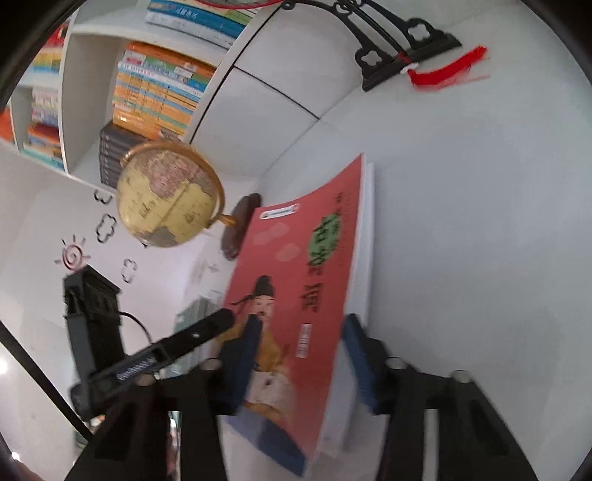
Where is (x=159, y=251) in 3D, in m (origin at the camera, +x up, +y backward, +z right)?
(0.085, -1.554, -1.102)

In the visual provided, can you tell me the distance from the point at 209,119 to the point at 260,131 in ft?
0.325

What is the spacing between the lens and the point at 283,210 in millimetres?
251

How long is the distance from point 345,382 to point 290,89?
0.383 meters

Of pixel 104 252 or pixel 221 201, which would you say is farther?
pixel 104 252

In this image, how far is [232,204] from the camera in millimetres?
550

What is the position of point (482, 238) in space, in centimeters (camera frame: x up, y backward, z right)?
(1.3, -9.3, 9.8)

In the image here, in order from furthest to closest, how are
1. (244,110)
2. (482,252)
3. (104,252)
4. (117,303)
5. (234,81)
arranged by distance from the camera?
(104,252) > (244,110) > (234,81) > (117,303) > (482,252)

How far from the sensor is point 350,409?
0.119m

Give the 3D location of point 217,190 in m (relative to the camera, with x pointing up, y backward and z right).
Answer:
(0.116, -0.340, -0.132)

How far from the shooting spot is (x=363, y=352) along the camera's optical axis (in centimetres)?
8.7

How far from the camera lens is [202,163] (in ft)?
0.977

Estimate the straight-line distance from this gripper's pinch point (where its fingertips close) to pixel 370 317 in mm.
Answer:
46

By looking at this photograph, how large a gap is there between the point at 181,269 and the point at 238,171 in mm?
1455

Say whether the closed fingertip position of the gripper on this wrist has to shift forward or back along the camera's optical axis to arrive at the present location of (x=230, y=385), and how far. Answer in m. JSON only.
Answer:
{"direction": "back", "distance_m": 0.058}

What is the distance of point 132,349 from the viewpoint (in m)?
1.213

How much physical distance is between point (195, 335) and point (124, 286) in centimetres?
165.0

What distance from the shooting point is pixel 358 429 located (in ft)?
0.363

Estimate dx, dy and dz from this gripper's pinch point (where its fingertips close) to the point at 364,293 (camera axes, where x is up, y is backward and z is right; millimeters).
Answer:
(16, -14, 41)

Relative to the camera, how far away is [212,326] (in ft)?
0.570

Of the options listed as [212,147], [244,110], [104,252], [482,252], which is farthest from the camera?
[104,252]

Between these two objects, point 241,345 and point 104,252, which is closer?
point 241,345

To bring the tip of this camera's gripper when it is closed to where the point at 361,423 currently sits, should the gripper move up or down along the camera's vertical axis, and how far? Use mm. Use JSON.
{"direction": "down", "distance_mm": 62}

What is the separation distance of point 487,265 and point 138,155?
41.6 centimetres

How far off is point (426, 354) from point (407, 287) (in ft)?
0.137

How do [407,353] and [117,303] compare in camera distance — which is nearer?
[407,353]

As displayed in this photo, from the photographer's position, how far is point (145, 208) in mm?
268
